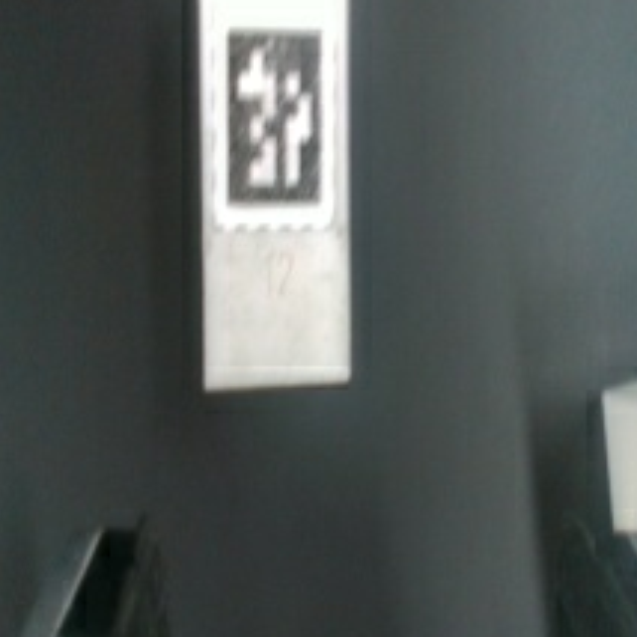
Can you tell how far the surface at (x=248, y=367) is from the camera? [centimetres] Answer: I'd say 10.1 cm.
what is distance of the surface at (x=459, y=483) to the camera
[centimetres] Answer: Depth: 12.9 cm.
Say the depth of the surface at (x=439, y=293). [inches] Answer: About 5.1 in from the camera.
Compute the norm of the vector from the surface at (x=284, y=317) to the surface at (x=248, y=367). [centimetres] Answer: Approximately 1.0 cm.
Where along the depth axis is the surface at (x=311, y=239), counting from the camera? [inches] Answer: 4.0 in, roughly.
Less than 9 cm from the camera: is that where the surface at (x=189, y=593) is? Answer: no
